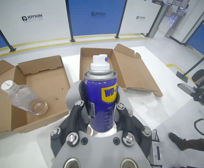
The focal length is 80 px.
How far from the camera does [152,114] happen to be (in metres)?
0.37

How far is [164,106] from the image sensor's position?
1.318 feet

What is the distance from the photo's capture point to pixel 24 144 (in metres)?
0.24

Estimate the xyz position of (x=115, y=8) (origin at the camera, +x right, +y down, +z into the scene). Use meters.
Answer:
(0.384, -2.071, 1.870)

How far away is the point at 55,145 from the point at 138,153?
2.61 inches

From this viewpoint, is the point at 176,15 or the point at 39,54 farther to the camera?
the point at 176,15

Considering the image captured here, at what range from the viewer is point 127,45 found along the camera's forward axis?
2.32 metres

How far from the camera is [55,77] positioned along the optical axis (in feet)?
1.34

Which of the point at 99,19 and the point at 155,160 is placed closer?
the point at 155,160

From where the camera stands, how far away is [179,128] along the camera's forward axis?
3.490ft

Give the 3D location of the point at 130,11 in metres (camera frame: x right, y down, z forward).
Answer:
(0.851, -2.186, 2.040)

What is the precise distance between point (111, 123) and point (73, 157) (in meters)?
0.09

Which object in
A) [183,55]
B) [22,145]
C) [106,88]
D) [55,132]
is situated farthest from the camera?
[183,55]

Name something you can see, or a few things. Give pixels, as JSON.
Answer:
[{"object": "clear plastic bottle", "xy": [24, 99]}]

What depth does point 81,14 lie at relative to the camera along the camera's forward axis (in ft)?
5.72

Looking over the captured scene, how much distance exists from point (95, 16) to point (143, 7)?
4.942ft

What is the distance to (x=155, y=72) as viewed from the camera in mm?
543

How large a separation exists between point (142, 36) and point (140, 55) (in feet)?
10.47
